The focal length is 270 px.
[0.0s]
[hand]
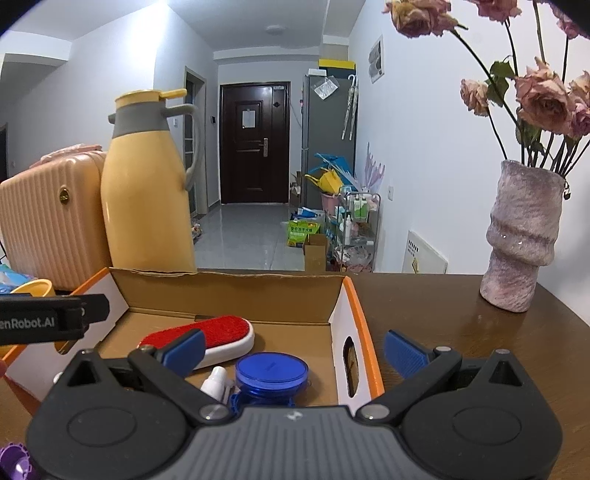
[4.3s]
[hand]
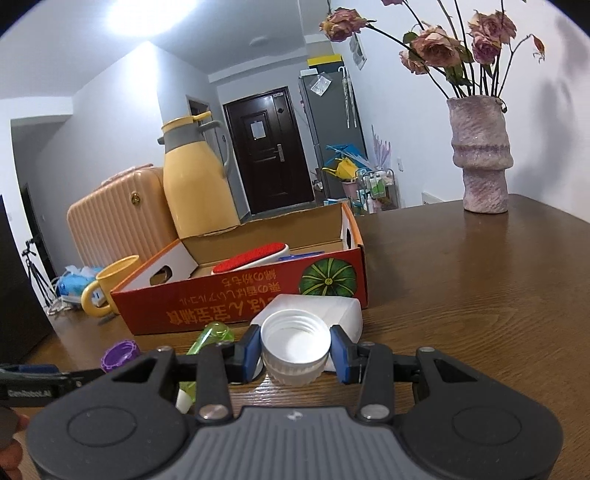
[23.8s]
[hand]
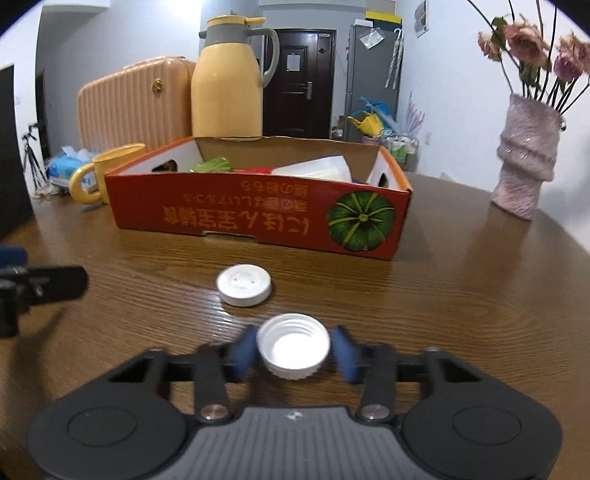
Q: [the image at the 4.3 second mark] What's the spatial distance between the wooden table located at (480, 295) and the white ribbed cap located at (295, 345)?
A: 23.0 cm
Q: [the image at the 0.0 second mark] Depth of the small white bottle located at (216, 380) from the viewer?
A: 22.1 cm
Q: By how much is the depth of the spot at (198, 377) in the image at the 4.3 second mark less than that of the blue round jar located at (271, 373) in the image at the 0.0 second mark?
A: 15.6 cm
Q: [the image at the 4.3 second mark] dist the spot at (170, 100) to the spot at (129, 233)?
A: 286.2 cm
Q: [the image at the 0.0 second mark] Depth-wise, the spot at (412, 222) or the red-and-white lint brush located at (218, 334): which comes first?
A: the red-and-white lint brush located at (218, 334)
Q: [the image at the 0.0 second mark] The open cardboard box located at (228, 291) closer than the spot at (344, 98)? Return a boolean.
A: true
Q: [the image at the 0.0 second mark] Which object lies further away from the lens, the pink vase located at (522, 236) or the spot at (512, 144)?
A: the spot at (512, 144)
